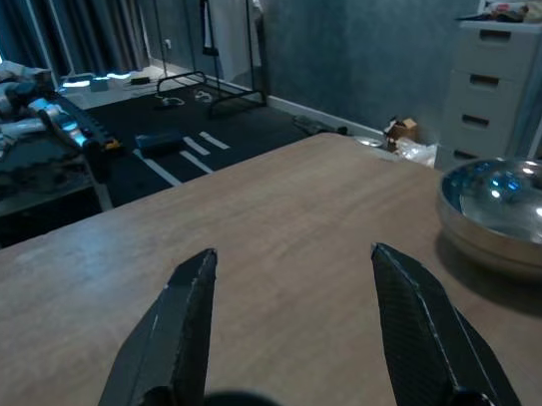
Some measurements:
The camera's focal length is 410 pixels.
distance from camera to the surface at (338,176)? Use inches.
24.1 in.

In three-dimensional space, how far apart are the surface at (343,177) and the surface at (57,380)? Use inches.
About 17.3 in, straight-line.

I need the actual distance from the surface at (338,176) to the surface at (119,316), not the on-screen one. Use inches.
It's about 14.5 in.

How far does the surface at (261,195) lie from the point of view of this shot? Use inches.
It's roughly 22.6 in from the lens.

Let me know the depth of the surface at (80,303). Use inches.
The surface at (80,303) sits about 15.7 in away.

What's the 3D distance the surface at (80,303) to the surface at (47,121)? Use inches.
My estimate is 47.7 in.

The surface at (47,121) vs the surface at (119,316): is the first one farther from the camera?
yes

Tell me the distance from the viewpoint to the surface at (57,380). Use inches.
Close to 12.8 in.

